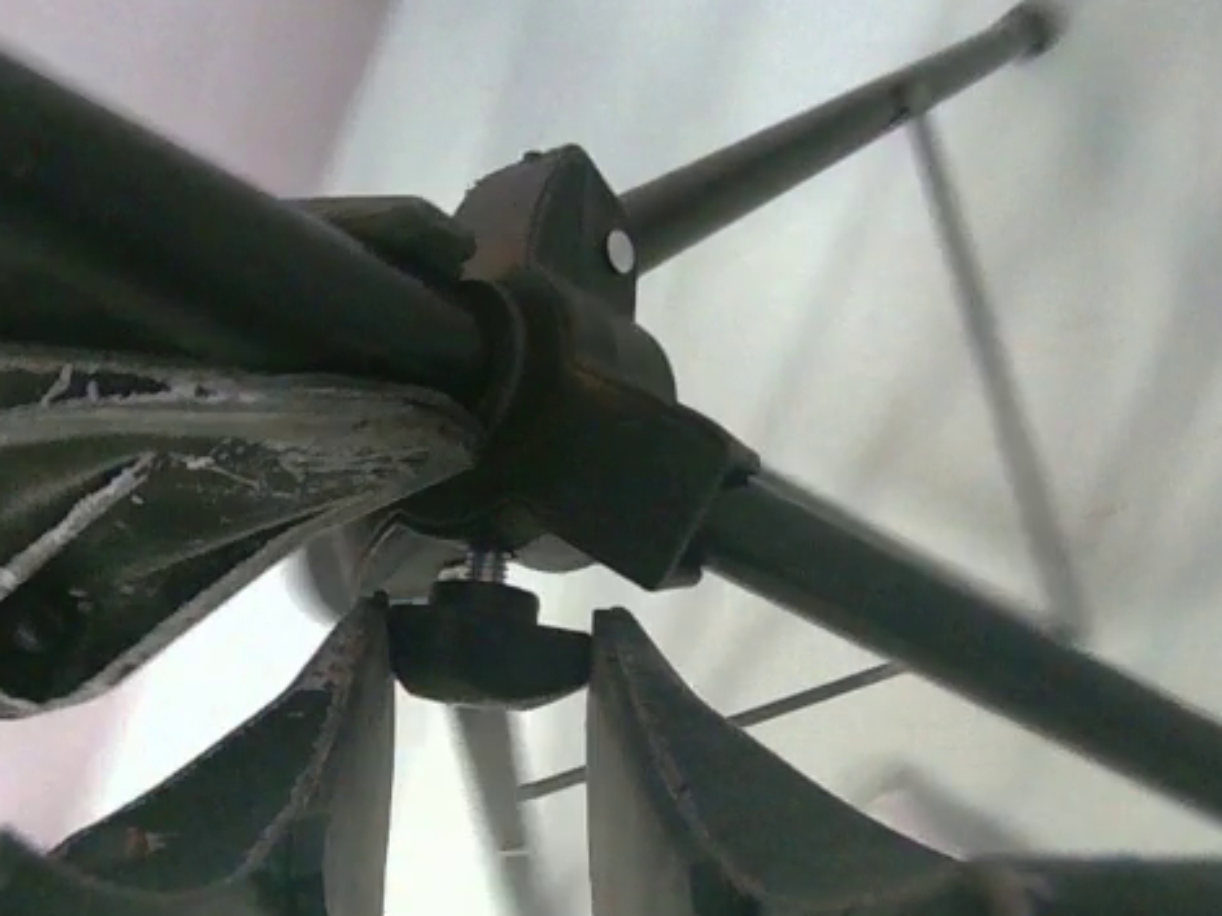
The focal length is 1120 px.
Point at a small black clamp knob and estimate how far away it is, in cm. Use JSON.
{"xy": [489, 642], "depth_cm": 13.9}
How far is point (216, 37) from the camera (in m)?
0.672
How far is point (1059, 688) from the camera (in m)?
0.146
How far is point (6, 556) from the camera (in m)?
0.141
